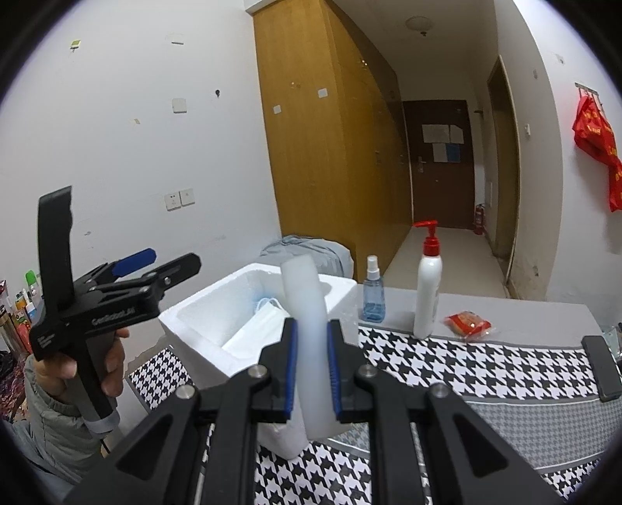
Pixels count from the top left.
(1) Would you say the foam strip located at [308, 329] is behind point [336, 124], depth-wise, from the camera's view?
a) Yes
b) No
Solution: b)
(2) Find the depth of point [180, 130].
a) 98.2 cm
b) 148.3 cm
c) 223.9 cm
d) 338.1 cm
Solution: a)
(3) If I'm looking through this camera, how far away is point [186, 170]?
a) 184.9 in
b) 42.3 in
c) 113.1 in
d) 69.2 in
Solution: b)
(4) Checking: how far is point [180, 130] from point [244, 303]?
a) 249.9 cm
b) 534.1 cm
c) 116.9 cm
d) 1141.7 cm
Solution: c)
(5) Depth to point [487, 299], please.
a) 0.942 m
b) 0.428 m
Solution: b)
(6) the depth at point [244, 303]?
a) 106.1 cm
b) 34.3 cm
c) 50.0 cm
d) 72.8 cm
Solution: b)
